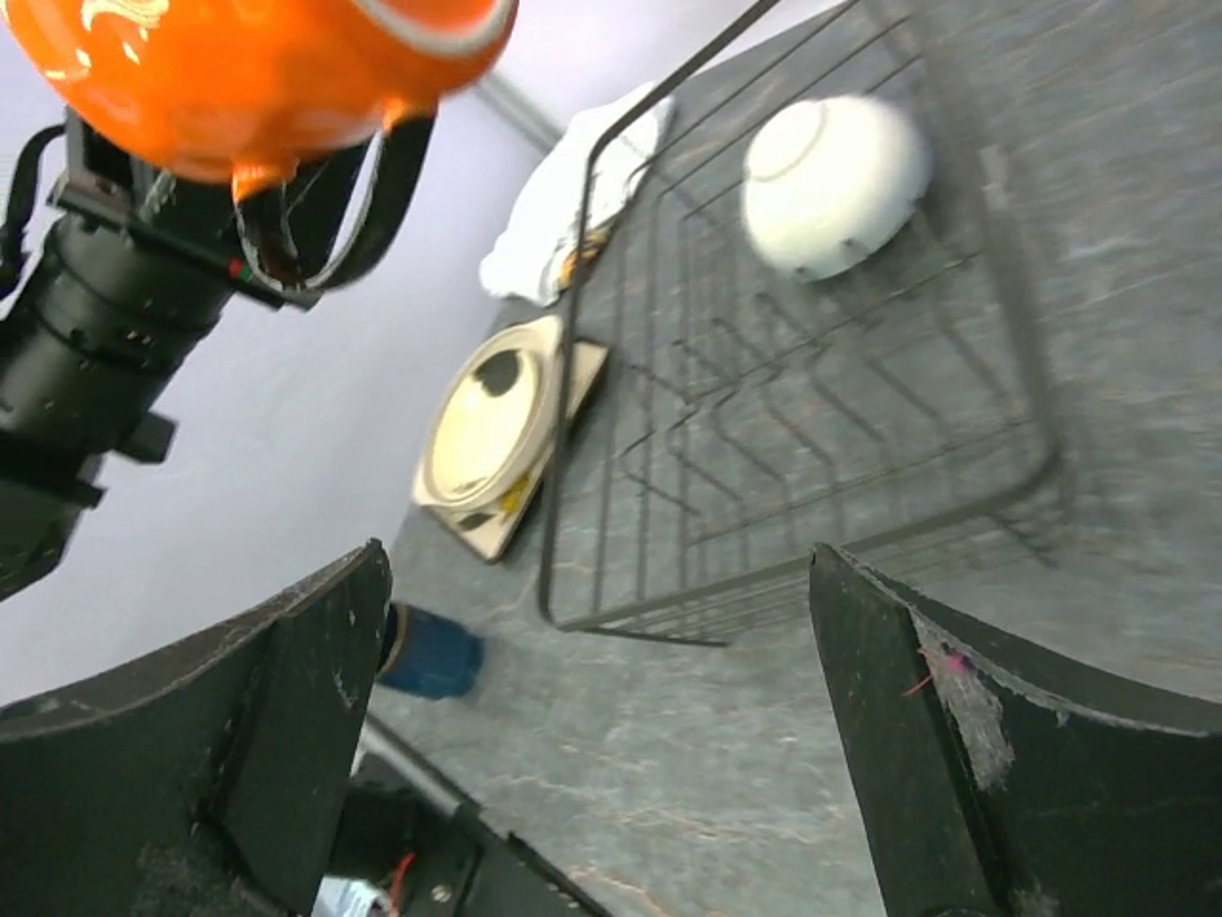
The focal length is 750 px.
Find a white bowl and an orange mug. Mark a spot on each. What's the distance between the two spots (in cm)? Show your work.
White bowl: at (837, 170), depth: about 42.0 cm
Orange mug: at (231, 94), depth: about 15.0 cm
Gap across the image: about 22.5 cm
Depth gap = 42.0 - 15.0 = 27.0 cm
Straight-line distance = sqrt(gap across the image^2 + depth gap^2) = sqrt(22.5^2 + 27.0^2) = 35.1 cm
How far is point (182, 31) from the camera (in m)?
0.14
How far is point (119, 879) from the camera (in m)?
0.07
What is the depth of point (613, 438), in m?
0.59
